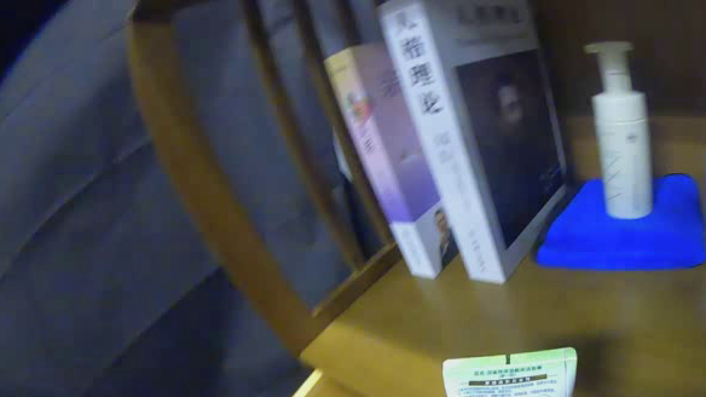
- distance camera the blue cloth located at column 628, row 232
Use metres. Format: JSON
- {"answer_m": 0.243}
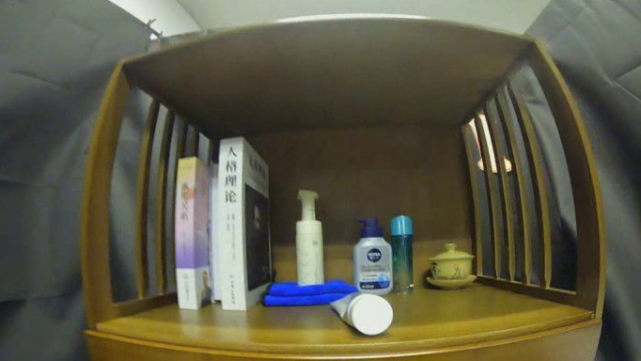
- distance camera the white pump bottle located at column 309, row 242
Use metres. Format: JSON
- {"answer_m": 0.470}
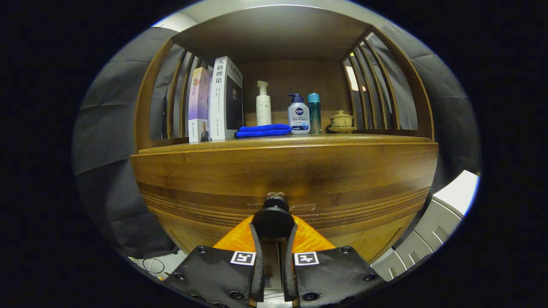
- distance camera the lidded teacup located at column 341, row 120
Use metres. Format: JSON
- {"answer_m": 0.379}
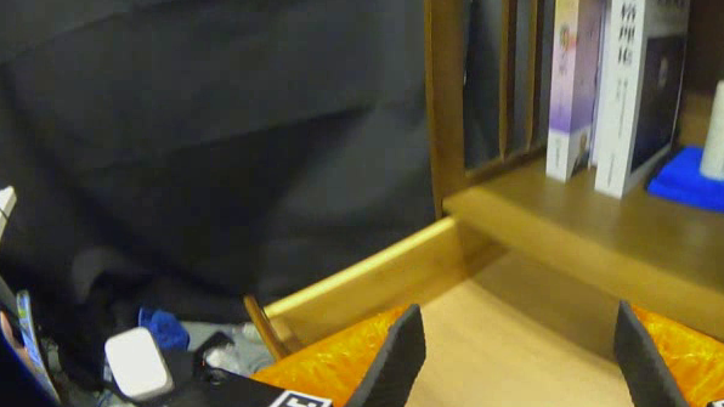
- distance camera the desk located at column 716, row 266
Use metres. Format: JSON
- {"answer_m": 0.224}
